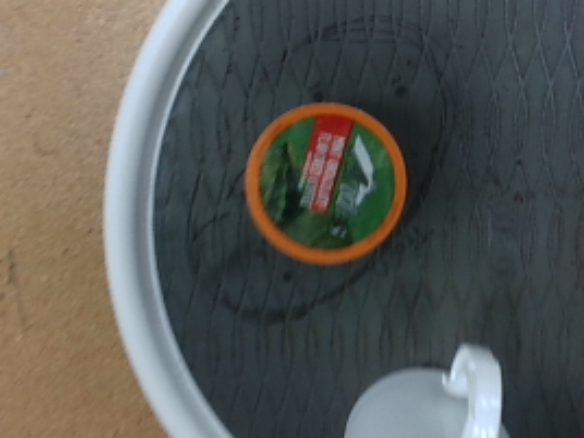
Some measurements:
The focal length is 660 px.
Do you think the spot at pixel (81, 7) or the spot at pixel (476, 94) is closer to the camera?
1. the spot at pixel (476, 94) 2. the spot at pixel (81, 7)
1.

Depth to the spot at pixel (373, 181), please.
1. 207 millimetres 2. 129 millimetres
1.

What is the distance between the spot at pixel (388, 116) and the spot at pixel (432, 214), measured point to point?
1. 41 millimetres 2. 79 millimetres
1.

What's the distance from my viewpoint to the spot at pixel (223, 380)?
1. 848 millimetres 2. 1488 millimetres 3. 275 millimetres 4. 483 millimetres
3.

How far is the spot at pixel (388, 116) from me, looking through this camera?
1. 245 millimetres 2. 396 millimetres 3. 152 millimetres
1.

